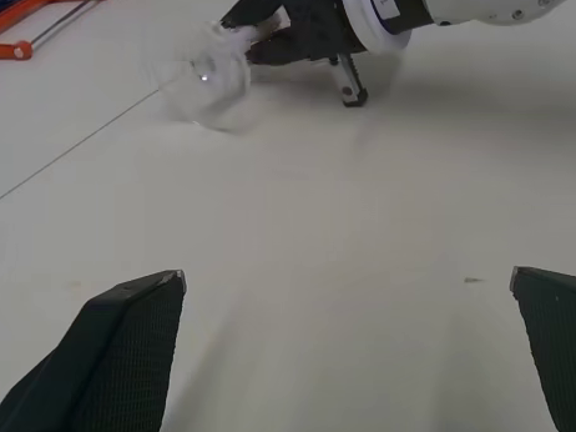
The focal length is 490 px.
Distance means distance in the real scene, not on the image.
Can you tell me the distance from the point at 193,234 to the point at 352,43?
5.12 inches

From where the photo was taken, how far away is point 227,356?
0.156 m

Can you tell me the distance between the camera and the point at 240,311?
6.70 inches

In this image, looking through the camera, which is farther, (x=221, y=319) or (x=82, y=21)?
(x=82, y=21)

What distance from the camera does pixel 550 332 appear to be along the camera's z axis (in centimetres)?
8.6

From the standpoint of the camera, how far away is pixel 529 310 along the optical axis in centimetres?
9.6

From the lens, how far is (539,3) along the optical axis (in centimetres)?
20.9

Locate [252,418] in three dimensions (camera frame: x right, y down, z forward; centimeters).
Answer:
(-1.0, 5.8, 13.8)

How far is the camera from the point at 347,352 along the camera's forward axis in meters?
0.152

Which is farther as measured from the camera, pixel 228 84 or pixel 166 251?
pixel 228 84

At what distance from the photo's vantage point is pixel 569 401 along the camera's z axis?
7.8 cm

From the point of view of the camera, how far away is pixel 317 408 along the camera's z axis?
0.453ft

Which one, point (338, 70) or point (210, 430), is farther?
point (338, 70)

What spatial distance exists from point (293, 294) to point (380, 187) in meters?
0.073

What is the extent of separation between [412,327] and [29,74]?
1.146ft

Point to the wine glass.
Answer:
(208,88)

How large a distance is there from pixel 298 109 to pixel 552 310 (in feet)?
0.726

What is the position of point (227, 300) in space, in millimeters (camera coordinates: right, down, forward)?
(-21, 30, 175)
